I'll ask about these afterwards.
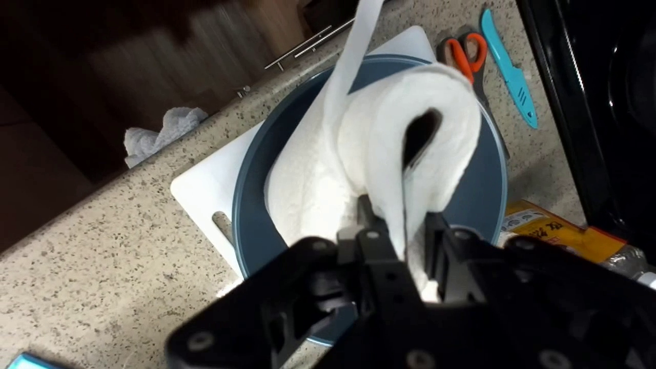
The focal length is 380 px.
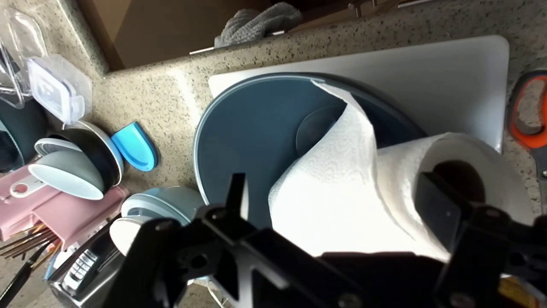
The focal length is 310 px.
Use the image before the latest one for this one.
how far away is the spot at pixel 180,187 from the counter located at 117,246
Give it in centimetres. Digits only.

9.5

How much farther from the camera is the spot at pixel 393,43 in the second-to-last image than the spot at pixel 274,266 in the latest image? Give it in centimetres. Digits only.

38.6

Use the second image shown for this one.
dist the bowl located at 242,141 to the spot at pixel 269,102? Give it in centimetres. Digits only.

6.4

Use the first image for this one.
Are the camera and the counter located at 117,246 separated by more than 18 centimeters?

yes

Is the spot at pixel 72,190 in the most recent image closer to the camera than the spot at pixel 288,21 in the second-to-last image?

yes

